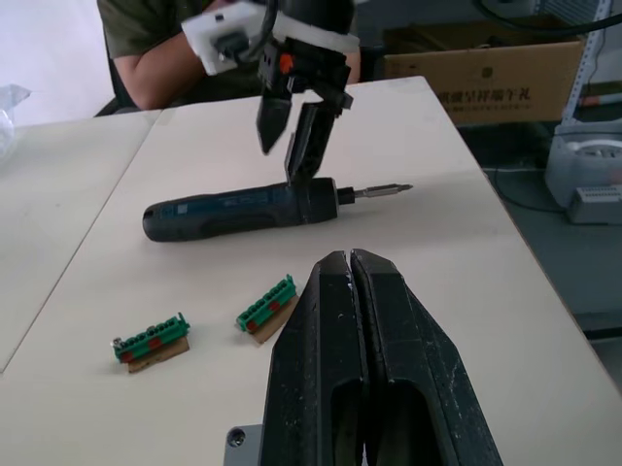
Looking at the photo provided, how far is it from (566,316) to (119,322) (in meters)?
0.319

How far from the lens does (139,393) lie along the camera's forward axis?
0.243 meters

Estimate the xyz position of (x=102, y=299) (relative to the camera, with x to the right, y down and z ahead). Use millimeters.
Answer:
(-173, 54, 308)

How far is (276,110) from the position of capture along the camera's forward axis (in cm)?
32.6

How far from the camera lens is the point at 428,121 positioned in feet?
1.523

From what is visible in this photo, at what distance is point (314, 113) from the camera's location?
0.956ft

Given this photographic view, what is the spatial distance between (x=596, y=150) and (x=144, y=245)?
4.548 ft

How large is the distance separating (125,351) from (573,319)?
0.297 m

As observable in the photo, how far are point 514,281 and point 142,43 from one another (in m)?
0.727

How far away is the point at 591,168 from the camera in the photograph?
3.876 ft

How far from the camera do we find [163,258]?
1.106 ft

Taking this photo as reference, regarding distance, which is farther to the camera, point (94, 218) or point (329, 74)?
point (94, 218)

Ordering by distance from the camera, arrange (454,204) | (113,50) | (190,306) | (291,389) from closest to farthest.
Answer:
(291,389) < (190,306) < (454,204) < (113,50)

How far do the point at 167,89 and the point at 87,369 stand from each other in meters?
0.590

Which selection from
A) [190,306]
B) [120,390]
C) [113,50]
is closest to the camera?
[120,390]

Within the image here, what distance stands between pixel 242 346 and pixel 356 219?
15.0cm

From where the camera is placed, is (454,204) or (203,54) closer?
(203,54)

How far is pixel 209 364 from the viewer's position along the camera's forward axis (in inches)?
9.95

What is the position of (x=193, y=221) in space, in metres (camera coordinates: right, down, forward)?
(-0.102, -0.010, 0.325)

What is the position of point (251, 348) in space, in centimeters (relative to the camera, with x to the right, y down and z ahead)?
(-4.2, 7.8, 25.9)

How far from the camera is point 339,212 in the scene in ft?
1.160

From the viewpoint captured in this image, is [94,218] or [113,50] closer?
[94,218]

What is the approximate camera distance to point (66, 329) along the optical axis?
28.8 cm
